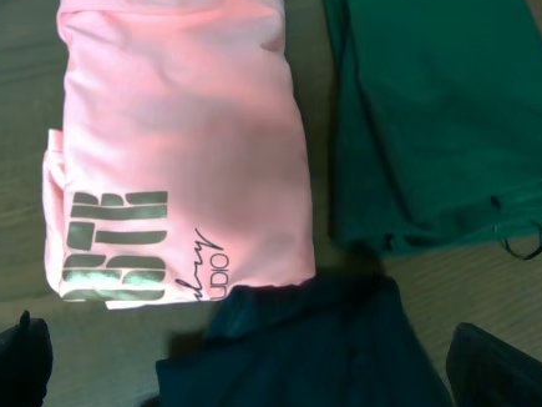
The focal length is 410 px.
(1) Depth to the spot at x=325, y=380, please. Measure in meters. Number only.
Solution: 0.241
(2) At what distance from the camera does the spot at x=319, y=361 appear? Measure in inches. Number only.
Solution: 9.5
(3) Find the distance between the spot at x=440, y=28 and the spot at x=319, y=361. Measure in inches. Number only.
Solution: 10.0
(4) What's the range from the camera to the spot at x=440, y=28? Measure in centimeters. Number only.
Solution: 30.7
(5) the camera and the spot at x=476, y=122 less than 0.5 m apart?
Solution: yes
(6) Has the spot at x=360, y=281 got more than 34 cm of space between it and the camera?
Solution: no
